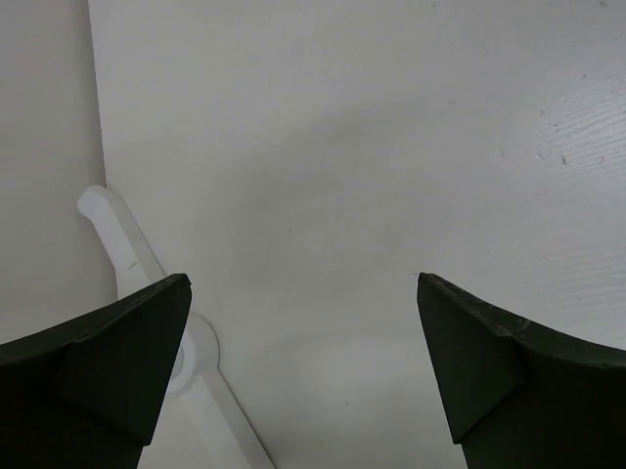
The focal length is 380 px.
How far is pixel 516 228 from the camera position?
0.216 m

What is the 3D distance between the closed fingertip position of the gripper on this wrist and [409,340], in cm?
11.8

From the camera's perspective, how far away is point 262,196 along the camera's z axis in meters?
0.297

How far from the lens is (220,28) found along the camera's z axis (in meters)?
0.334

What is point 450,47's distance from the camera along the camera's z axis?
0.792 ft

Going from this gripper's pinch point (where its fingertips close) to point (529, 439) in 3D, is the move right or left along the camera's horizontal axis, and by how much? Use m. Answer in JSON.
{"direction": "right", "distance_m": 0.047}

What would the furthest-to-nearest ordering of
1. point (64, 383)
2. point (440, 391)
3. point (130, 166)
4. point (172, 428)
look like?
point (130, 166)
point (172, 428)
point (440, 391)
point (64, 383)

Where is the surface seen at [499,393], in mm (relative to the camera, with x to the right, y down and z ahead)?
(40, 34, 83)

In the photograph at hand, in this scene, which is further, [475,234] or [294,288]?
[294,288]

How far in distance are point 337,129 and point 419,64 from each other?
6.7 cm

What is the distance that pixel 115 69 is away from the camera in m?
0.396

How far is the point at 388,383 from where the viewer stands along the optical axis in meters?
0.241

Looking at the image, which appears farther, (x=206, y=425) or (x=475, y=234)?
(x=206, y=425)

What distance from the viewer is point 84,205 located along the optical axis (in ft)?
1.190

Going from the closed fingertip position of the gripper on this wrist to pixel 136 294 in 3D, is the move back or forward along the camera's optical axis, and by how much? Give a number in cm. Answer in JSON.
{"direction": "back", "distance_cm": 3.1}

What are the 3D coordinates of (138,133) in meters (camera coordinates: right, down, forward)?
(-0.173, -0.104, 0.370)

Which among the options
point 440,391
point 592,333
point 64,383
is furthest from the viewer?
point 592,333

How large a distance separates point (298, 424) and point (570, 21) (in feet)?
0.986

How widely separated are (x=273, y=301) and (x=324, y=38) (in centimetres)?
20.0

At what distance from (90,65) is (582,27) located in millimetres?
459

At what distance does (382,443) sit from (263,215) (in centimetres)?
17.7

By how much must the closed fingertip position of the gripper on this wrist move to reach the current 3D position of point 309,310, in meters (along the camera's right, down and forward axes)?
(0.001, 0.033, 0.121)

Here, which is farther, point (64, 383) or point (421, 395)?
point (421, 395)

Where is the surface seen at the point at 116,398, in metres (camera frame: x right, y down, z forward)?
(-0.051, 0.041, 0.098)

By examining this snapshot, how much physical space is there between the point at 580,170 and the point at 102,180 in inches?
16.30

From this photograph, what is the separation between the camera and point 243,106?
31.4cm

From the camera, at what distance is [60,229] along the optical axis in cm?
34.8
